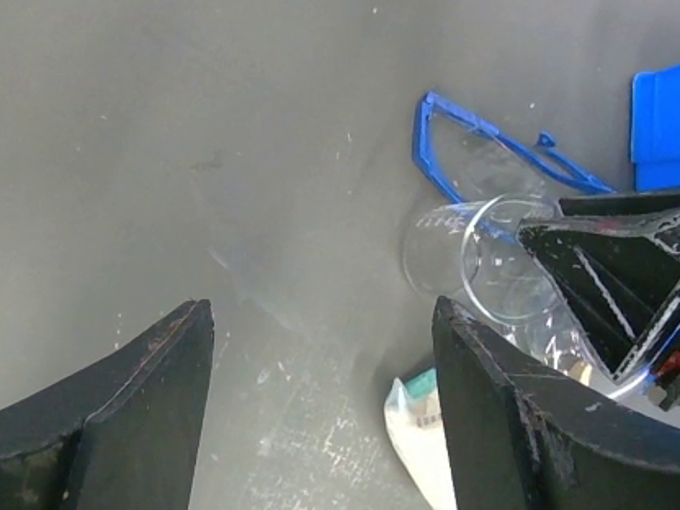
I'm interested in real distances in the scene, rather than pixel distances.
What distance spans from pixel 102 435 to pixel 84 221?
22.9 centimetres

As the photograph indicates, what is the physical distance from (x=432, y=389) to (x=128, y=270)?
158mm

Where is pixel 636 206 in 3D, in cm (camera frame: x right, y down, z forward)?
(12.3, -2.0, 26.8)

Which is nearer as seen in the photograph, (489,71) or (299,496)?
(299,496)

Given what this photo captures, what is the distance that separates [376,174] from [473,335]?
0.725ft

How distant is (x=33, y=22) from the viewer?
0.277 m

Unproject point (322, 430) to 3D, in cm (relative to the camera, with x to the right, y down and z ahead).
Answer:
(-0.9, 8.9, 32.6)

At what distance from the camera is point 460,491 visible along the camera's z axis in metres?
0.121

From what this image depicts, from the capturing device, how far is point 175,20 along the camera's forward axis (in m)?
0.297

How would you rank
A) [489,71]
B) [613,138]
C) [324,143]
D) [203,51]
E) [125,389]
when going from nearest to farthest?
[125,389] < [203,51] < [324,143] < [489,71] < [613,138]

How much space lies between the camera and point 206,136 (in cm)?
30.3

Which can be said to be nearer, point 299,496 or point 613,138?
point 299,496

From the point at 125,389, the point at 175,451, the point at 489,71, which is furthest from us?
the point at 489,71

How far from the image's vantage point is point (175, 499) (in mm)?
115

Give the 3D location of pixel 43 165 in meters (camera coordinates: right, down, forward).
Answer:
(-0.133, -0.040, 0.280)

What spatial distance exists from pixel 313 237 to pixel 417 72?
0.105m

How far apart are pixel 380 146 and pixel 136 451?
0.853ft

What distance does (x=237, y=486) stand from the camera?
313 millimetres

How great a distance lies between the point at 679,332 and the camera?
226 mm

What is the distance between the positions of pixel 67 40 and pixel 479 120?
208 millimetres

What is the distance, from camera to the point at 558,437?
74 mm

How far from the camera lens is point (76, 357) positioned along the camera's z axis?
0.941 ft
